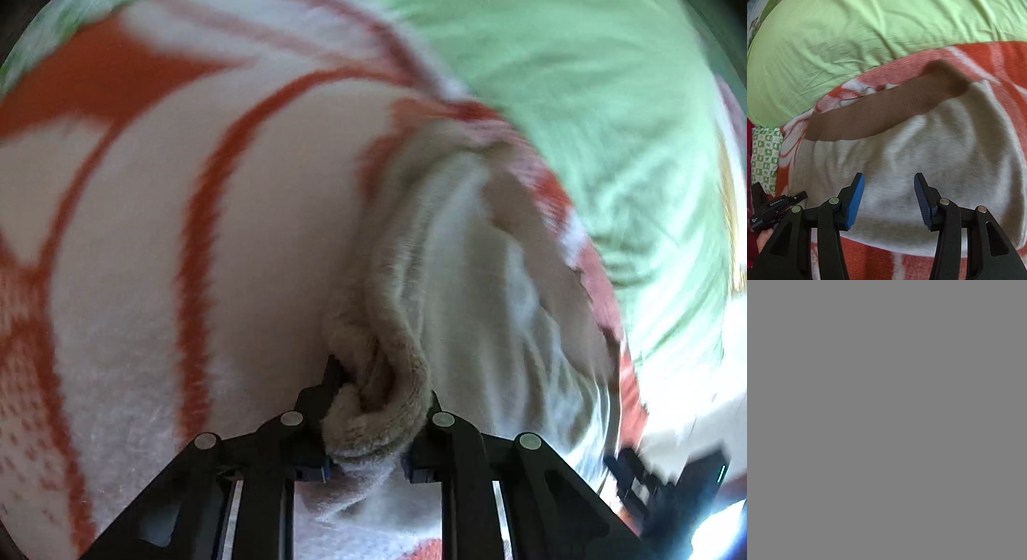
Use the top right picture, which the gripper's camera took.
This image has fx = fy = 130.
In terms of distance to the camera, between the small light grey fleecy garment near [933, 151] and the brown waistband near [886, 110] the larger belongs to the brown waistband.
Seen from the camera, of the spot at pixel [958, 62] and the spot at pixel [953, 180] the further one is the spot at pixel [958, 62].
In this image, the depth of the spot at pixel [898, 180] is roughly 0.16 metres.
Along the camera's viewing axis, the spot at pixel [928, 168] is 0.15 metres out.
